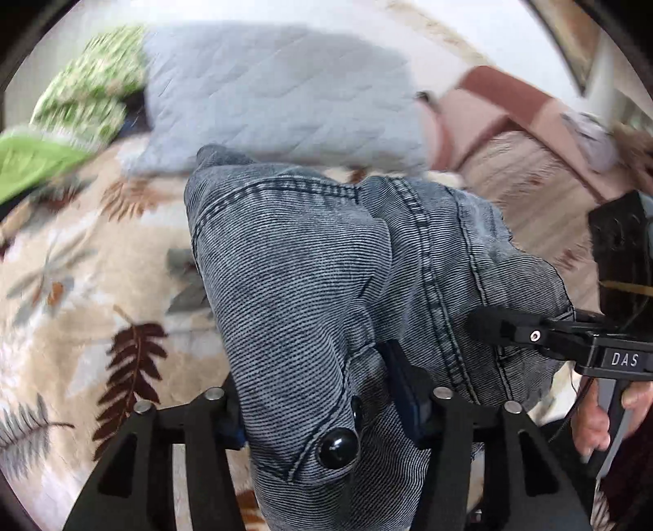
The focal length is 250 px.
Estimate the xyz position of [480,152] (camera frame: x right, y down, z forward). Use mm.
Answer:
(532, -443, 656)

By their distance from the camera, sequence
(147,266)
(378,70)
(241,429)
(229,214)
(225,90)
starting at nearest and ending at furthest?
(241,429), (229,214), (147,266), (225,90), (378,70)

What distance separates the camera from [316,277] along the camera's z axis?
0.09 meters

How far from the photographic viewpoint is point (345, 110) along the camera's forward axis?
1.319 ft

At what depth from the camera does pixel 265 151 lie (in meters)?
0.36

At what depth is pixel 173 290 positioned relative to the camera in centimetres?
21.0

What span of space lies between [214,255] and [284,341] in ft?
0.14

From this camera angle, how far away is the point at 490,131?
2.047 feet

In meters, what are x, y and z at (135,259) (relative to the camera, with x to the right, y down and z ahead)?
(-0.206, -0.023, 0.214)

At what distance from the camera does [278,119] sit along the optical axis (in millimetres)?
352

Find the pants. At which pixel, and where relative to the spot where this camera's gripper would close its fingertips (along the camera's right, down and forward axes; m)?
(309, 269), offset (-0.005, -0.039, -0.044)

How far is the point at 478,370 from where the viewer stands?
0.12 metres

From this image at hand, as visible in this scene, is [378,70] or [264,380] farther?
[378,70]

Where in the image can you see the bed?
[82, 286]

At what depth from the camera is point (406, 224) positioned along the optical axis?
4.68 inches

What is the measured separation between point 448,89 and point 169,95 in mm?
1052

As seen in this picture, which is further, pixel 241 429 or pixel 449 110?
pixel 449 110

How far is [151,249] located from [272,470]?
0.26 metres

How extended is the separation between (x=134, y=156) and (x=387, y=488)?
1.731ft

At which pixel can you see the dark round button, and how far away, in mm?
(338, 447), 68 mm
